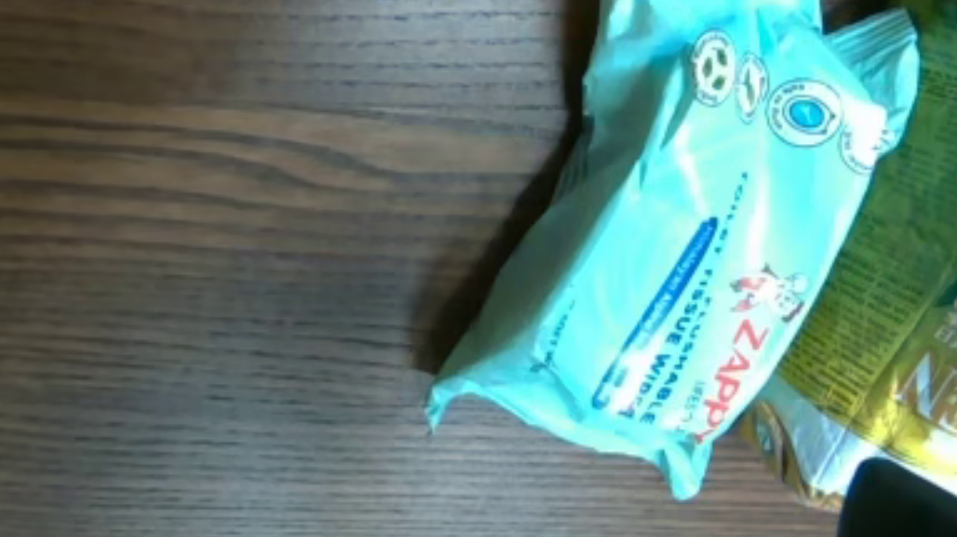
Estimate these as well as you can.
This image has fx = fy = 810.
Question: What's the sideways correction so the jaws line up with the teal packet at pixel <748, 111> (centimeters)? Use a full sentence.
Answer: For the fingers to line up with the teal packet at pixel <748, 111>, the hand should shift 7.0 cm to the right.

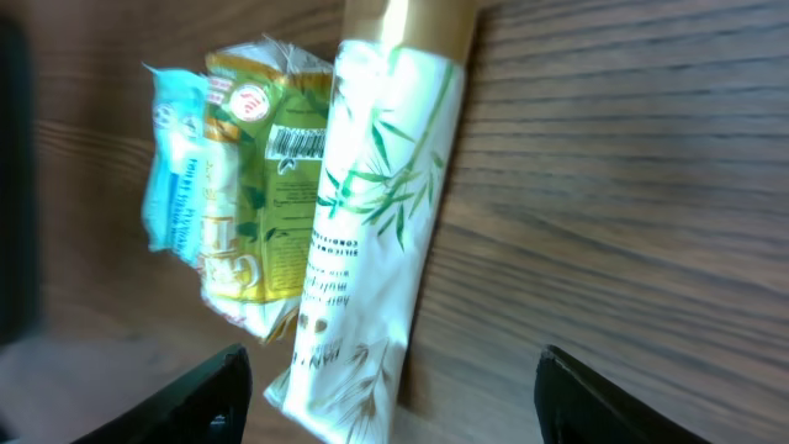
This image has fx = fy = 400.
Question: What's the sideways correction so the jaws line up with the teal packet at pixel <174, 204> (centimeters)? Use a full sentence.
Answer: For the fingers to line up with the teal packet at pixel <174, 204>, the hand should shift 12.5 cm to the left.

